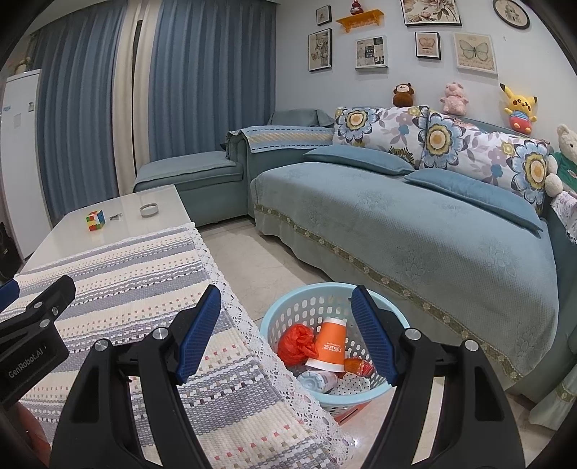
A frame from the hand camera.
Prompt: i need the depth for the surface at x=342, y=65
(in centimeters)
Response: In this image, the depth of the surface at x=342, y=65 is roughly 146.3 cm.

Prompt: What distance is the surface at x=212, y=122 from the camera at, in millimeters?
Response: The camera sees the surface at x=212, y=122 at a depth of 2061 mm.

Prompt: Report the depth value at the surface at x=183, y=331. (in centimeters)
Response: The camera is separated from the surface at x=183, y=331 by 7.3 cm.

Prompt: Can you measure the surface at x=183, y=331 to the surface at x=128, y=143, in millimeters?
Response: From the surface at x=183, y=331 to the surface at x=128, y=143 it is 2376 mm.

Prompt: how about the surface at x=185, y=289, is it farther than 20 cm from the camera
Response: yes

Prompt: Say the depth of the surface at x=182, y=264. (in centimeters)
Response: Seen from the camera, the surface at x=182, y=264 lies at a depth of 40.6 cm.

